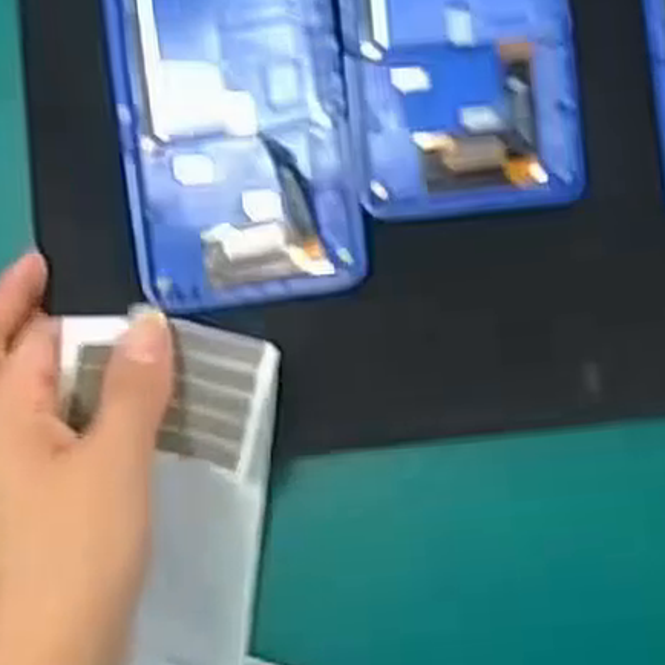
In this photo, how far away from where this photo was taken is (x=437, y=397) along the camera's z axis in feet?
1.354

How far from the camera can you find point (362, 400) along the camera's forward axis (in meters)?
0.410

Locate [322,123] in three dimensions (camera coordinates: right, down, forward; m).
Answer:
(-0.004, -0.077, 0.403)

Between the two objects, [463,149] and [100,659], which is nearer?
[100,659]

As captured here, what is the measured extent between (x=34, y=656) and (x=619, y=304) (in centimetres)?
22.7

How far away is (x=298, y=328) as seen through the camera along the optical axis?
0.409 meters

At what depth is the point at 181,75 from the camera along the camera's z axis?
41.5 cm

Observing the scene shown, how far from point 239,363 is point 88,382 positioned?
50 millimetres

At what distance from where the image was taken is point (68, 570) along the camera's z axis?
13.35 inches

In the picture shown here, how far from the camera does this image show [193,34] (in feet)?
1.362

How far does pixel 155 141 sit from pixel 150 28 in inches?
1.70

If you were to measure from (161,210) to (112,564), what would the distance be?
5.19 inches

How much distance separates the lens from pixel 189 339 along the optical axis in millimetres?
384

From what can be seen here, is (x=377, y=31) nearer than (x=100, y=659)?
No

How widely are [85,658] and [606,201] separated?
229mm

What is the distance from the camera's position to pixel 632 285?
0.404 meters

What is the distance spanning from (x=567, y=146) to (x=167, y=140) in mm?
147

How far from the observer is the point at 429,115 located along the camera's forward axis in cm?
39.9

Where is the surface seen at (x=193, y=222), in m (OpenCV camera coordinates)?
(-0.050, -0.041, 0.412)

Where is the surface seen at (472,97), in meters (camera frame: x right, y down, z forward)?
(0.051, -0.086, 0.396)

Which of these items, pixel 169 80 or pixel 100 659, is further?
pixel 169 80
